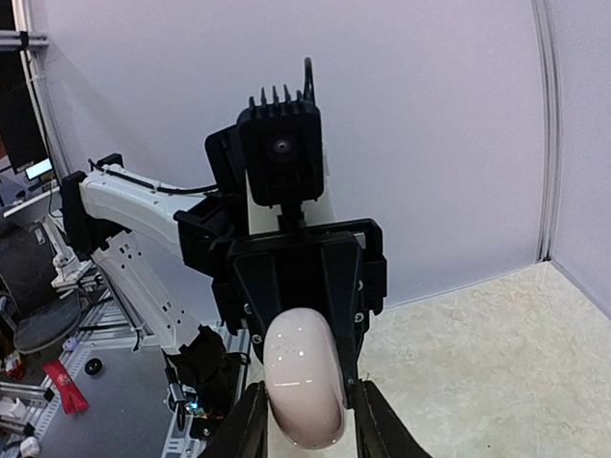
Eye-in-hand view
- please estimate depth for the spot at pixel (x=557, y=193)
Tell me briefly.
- Depth: 23.0 inches.
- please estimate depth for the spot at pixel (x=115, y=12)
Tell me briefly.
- Depth: 17.1 inches.
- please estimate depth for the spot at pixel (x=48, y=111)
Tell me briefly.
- Depth: 19.5 inches.
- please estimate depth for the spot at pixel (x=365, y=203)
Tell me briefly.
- Depth: 24.1 inches.
